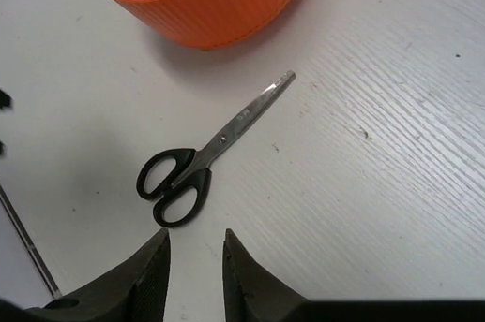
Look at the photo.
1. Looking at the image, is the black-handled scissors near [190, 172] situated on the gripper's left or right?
Left
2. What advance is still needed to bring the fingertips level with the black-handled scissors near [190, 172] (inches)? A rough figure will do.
About 5 in
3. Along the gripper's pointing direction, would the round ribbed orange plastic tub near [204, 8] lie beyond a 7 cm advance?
Yes
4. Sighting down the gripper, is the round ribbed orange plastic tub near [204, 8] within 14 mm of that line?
No
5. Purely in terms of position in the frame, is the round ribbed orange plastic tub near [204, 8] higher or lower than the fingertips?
Higher
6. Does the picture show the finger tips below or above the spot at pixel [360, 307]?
Above
